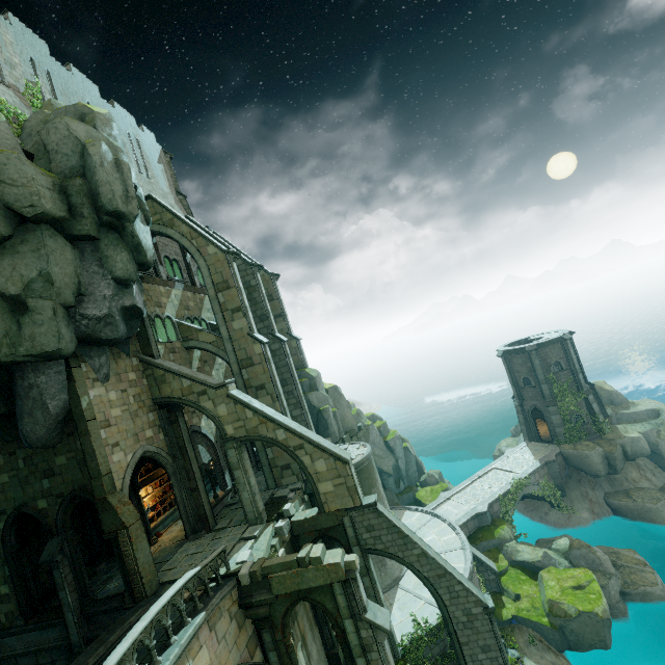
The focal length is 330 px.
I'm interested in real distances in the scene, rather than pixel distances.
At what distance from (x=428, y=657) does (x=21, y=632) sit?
62.5ft

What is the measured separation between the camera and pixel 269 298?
101 ft

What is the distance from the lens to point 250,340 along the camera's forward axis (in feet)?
71.7

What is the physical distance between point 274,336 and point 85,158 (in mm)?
15134

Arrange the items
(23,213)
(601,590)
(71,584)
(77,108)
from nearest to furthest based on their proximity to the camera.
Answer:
(23,213) < (71,584) < (77,108) < (601,590)

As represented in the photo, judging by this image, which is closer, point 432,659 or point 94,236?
point 94,236

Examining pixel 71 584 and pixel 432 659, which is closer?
pixel 71 584

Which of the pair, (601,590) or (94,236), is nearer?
(94,236)

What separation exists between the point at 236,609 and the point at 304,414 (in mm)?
13531

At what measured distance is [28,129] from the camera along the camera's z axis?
54.0 ft

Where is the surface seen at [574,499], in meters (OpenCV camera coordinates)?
(21.27, 14.69, 29.28)

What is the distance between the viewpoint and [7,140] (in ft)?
46.6

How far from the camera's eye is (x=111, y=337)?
51.1 ft

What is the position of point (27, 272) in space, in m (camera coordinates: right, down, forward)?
(-12.12, -2.38, 13.22)

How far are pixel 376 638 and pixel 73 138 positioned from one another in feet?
81.3

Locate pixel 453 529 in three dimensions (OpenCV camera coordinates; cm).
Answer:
(897, 1458, 2462)

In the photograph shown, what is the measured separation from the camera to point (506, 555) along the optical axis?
23.3 meters

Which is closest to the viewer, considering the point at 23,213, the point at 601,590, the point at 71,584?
the point at 23,213

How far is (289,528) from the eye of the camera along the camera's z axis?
56.1 feet

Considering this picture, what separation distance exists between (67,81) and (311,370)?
26710mm

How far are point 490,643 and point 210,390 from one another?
18.2 meters

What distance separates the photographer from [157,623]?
12000 millimetres

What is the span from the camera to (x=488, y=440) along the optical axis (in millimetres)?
61188
